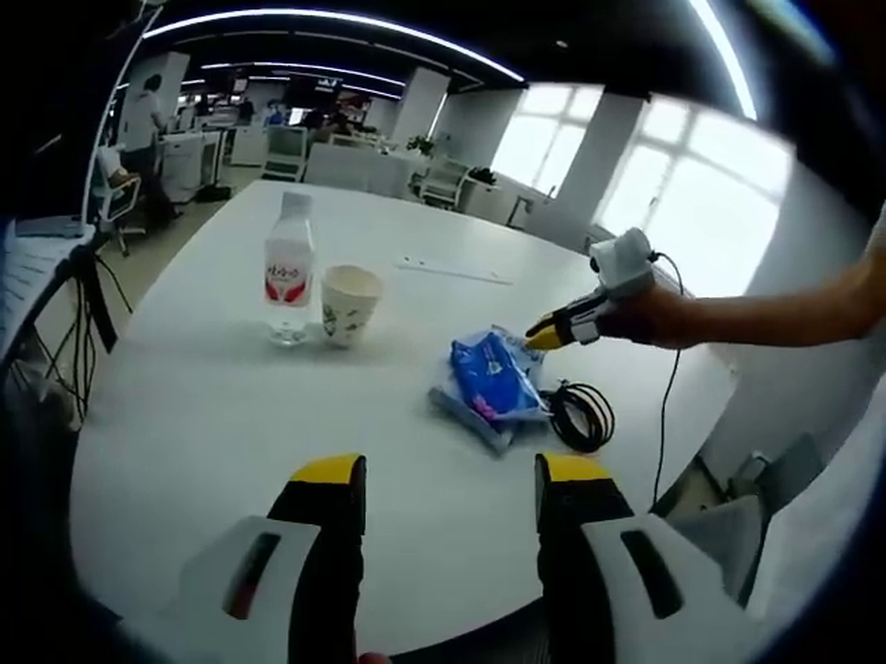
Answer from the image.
How far is the paper cup at <346, 321> from where the picture was taken? Reply in plain English. The depth is 31.2 cm.
Roughly how long would you say the paper cup at <346, 321> is? Reply in plain English. Approximately 9.2 cm.
